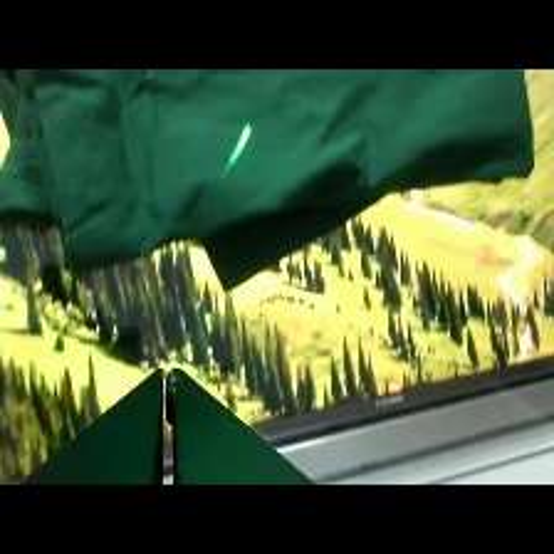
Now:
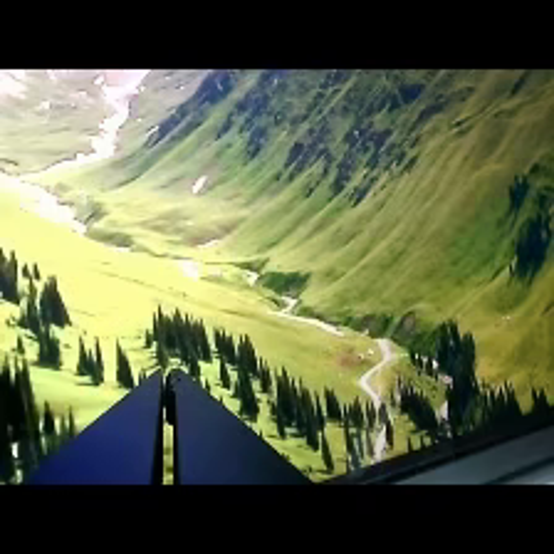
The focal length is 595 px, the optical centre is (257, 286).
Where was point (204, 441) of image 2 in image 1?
on the gripper
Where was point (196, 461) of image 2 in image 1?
on the gripper
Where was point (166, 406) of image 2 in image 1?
on the gripper
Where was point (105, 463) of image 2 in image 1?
on the gripper
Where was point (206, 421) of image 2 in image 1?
on the gripper
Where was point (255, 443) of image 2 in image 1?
on the gripper
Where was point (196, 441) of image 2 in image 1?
on the gripper
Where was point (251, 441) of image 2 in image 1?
on the gripper
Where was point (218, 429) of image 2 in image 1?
on the gripper
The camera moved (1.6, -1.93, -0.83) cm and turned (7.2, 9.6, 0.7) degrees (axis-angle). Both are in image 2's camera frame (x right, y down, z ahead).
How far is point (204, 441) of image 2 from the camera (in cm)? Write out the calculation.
In image 1: it moves with the camera, so can't triangulate
Depth by eye ≈ 11.6 cm
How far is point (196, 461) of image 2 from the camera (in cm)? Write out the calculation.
In image 1: it moves with the camera, so can't triangulate
Depth by eye ≈ 11.0 cm
